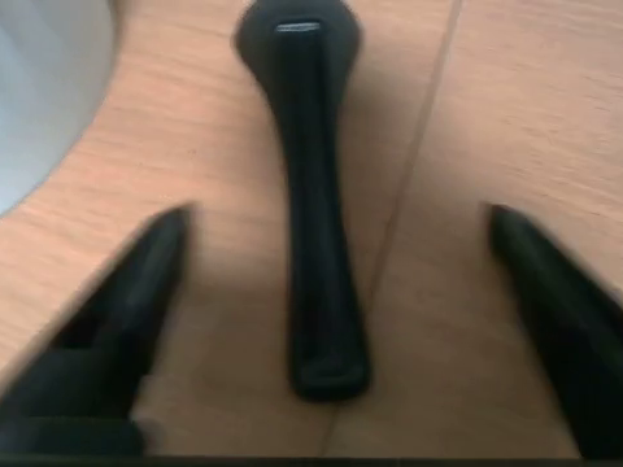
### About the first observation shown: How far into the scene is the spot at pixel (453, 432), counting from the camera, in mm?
129

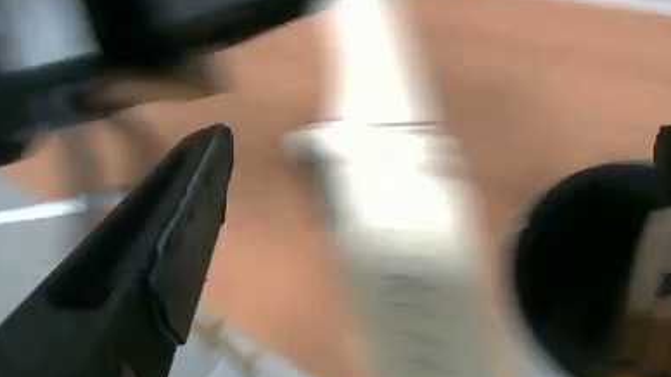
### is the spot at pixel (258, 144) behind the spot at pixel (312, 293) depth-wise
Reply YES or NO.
YES

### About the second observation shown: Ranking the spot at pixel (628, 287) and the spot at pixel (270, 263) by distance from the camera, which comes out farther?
spot at pixel (270, 263)

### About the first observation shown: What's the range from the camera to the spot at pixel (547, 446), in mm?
128

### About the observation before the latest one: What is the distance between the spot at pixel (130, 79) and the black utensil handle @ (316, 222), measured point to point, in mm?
106

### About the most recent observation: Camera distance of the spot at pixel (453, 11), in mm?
819

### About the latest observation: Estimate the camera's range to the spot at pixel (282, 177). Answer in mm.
721

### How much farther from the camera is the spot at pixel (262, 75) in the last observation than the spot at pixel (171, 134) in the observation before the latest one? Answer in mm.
732

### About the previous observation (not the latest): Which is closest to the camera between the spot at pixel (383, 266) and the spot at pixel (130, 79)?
spot at pixel (383, 266)

